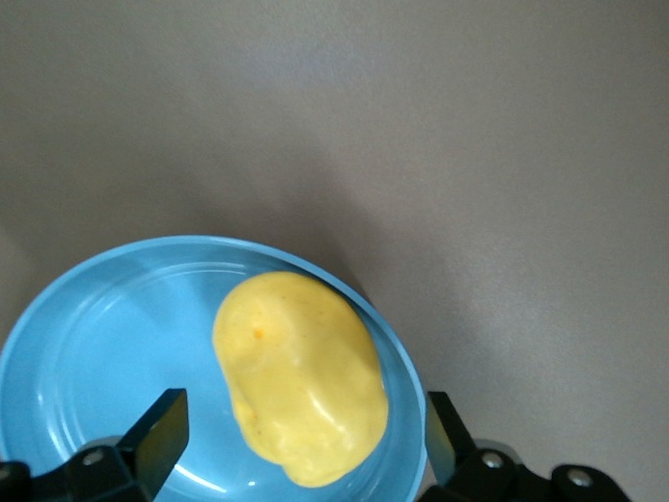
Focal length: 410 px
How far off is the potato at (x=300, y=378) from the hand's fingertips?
approximately 2.4 centimeters

